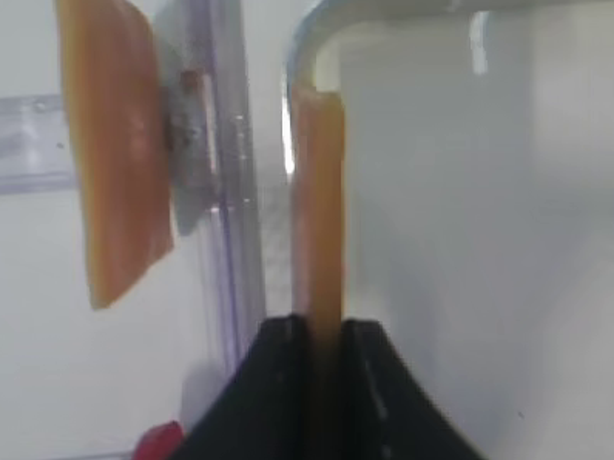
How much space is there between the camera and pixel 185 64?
265 millimetres

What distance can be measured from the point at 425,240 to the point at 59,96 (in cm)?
14.1

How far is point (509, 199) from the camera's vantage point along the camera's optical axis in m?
0.275

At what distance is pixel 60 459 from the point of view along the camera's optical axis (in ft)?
0.962

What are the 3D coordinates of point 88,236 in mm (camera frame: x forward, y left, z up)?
(180, 52, -2)

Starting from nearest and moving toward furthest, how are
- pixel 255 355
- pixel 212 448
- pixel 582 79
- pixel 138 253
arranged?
pixel 212 448, pixel 255 355, pixel 138 253, pixel 582 79

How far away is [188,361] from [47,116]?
0.103m

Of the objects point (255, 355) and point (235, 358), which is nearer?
point (255, 355)

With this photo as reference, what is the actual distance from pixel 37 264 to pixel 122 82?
10.2 cm

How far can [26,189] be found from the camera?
274mm

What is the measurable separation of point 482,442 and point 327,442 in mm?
197

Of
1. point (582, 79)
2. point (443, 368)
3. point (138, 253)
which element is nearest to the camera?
point (138, 253)

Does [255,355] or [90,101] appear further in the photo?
[90,101]

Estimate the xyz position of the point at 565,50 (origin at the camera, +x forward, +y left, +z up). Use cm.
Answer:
(26.4, -9.2, 6.4)

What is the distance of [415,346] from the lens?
0.940 ft

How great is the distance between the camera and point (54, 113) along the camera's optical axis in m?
0.268

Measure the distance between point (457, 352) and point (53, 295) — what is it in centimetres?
15.1

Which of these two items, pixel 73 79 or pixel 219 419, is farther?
pixel 73 79

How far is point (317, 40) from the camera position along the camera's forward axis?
26.4cm

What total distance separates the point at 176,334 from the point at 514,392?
12.9cm

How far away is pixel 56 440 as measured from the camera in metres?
0.292

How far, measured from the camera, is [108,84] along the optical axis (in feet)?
0.624

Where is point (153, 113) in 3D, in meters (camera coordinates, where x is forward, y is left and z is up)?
(0.247, 0.050, 0.038)
